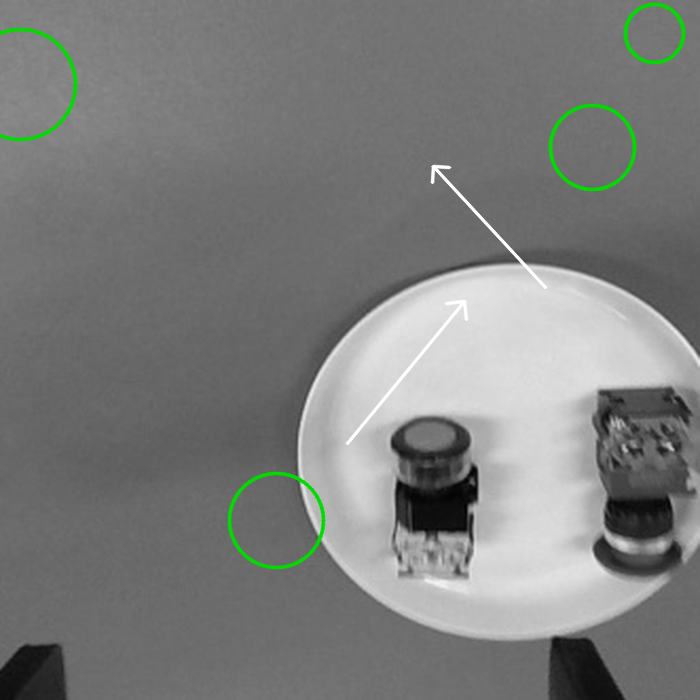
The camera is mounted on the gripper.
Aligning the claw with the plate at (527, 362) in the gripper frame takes 3.2 inches to the right and 1.5 inches up.
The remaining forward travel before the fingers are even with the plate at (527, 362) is 7.6 inches.
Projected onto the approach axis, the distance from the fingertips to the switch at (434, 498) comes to 7.3 inches.
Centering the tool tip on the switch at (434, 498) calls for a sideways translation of 1.6 inches to the right.
